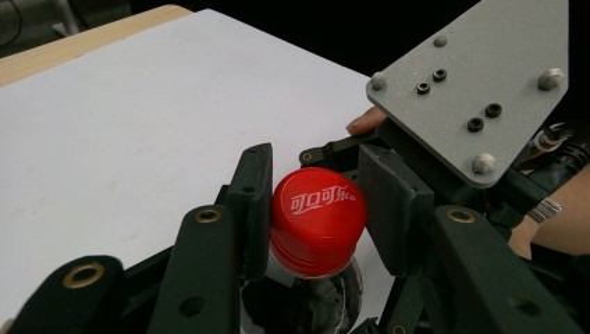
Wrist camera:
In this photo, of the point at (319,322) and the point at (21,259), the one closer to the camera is the point at (319,322).
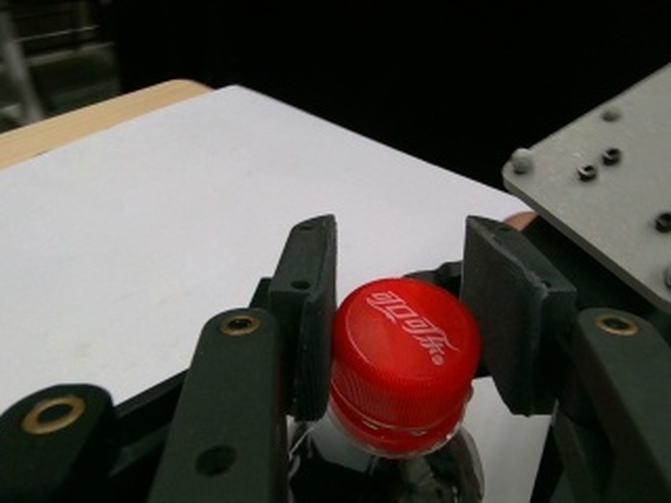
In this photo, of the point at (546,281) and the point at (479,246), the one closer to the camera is the point at (546,281).
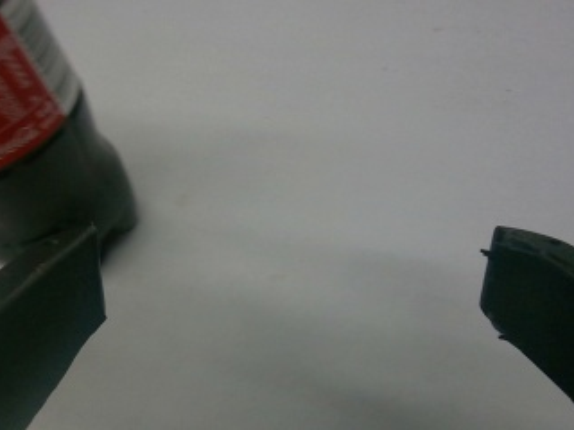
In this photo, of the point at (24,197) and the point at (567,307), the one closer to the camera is the point at (567,307).
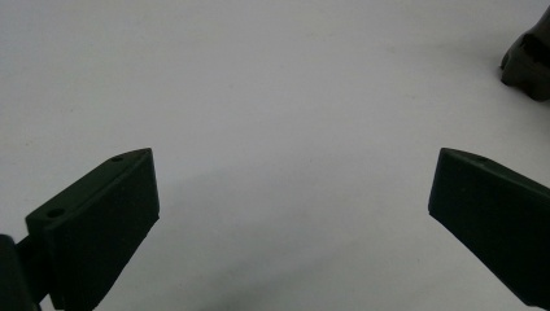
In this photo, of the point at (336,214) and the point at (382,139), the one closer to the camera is the point at (336,214).
